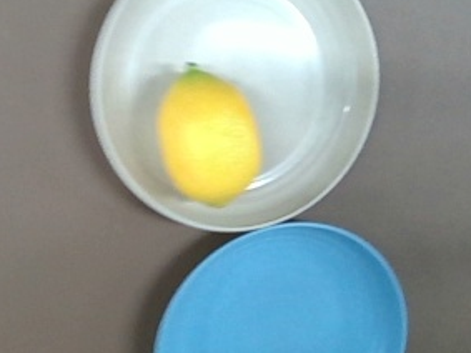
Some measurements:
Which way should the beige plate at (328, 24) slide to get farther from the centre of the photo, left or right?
right
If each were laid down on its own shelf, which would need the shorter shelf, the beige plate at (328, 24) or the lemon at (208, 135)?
the lemon
